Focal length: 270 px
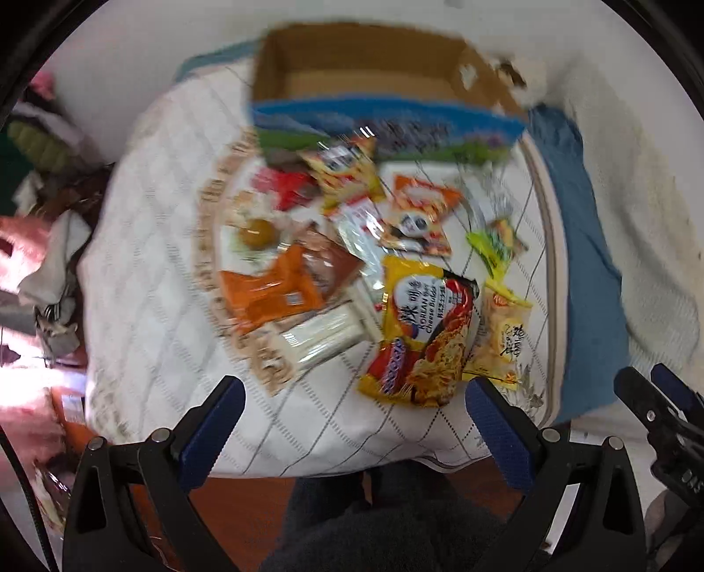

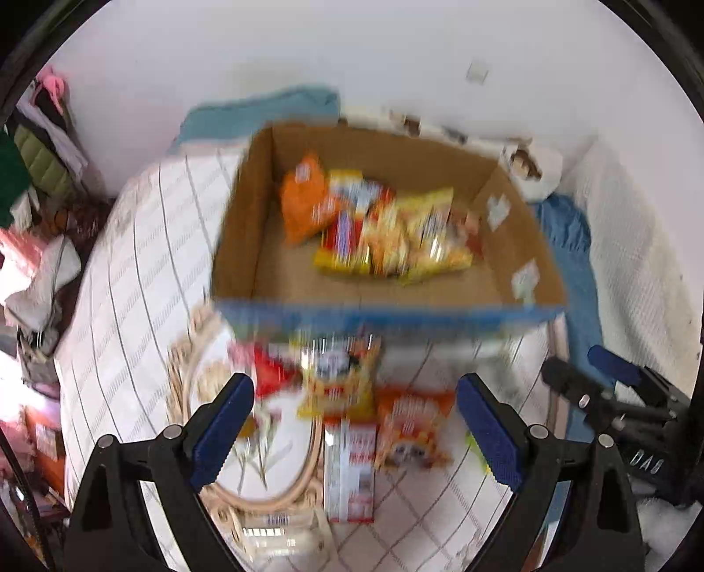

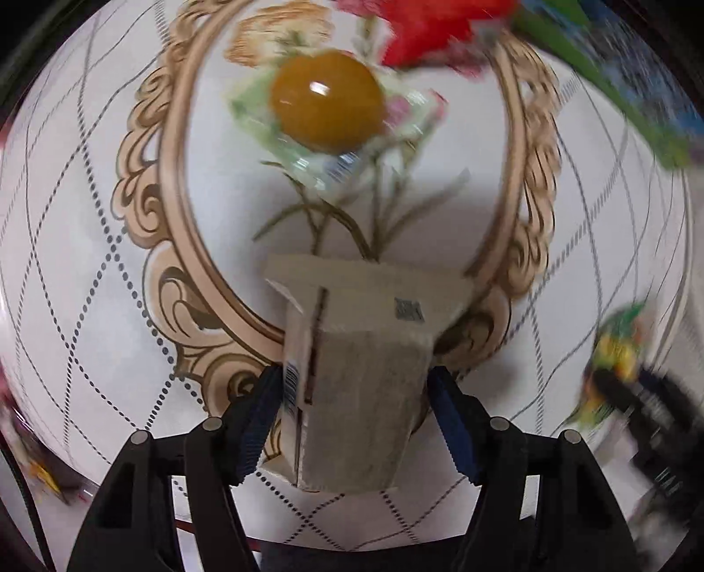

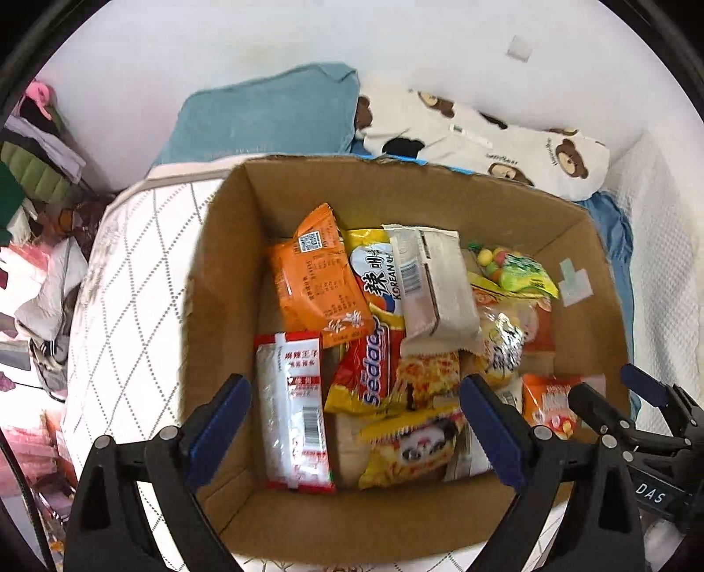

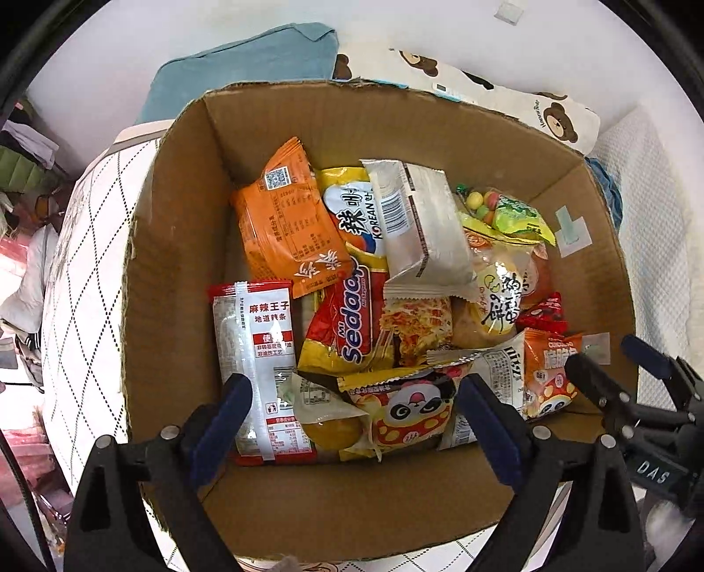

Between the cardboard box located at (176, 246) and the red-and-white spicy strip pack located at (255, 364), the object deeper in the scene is the red-and-white spicy strip pack.
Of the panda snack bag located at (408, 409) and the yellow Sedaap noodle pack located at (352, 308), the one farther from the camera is the yellow Sedaap noodle pack.
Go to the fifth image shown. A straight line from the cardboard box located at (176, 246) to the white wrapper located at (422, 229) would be 142 mm long.
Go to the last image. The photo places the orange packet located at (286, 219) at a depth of 161 mm.
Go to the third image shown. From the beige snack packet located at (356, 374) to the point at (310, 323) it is 23 mm.
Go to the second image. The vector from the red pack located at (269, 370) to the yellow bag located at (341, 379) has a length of 72 mm.
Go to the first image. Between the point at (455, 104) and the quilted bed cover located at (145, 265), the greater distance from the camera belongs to the point at (455, 104).
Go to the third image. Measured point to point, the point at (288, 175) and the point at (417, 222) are 48 mm apart.
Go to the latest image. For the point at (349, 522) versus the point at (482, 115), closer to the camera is the point at (349, 522).
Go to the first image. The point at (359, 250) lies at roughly 270 mm from the camera.
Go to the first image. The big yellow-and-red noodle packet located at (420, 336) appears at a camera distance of 261 mm.
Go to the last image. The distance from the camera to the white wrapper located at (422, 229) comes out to 153 mm.
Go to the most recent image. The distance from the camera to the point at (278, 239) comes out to 160 mm.
